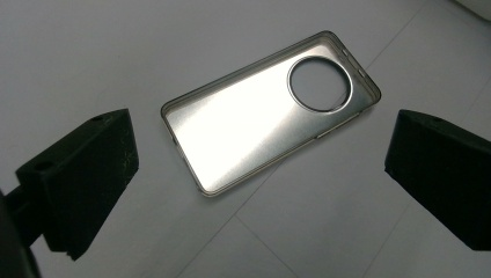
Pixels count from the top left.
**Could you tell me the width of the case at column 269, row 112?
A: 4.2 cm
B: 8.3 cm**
B

